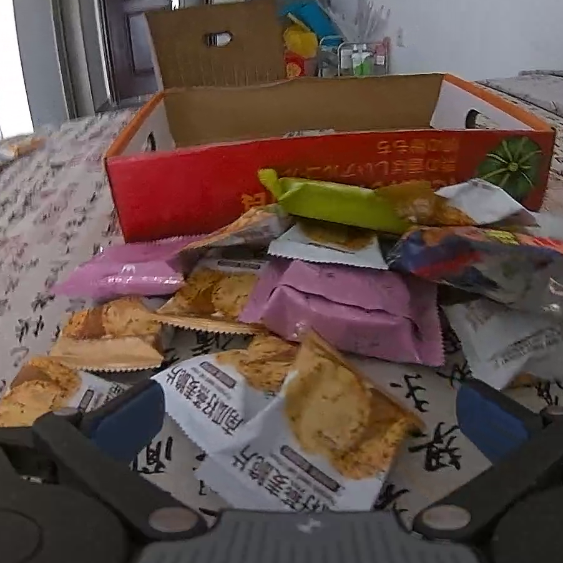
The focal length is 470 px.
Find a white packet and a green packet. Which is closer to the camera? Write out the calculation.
White packet: at (505, 342), depth ≈ 18.8 cm
Green packet: at (328, 201), depth ≈ 26.0 cm
Depths: 18.8 < 26.0
Closer to the camera: white packet
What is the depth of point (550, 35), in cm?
99.6
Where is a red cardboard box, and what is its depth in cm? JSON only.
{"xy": [186, 160], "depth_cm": 28.3}
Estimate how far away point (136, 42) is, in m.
4.079
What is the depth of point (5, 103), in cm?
222.5
